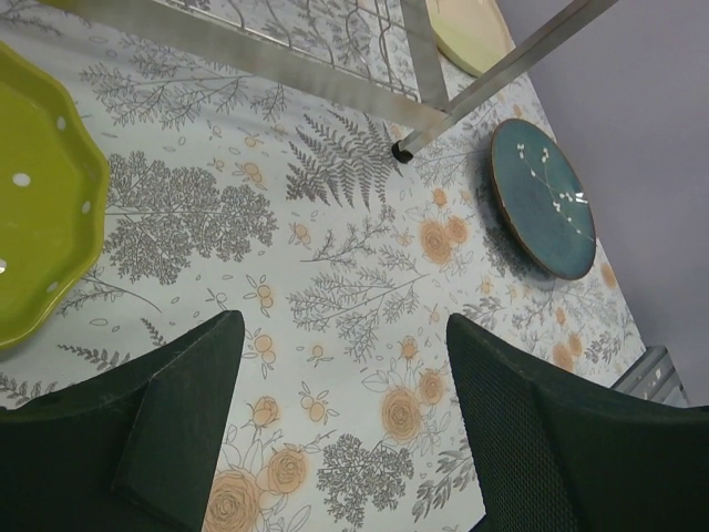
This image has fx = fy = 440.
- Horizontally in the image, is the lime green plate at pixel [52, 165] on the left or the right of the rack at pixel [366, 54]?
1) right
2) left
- 2
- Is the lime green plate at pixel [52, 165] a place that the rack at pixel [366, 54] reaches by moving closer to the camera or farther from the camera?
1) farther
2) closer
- 2
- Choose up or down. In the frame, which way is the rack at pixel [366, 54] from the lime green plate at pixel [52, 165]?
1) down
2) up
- 2
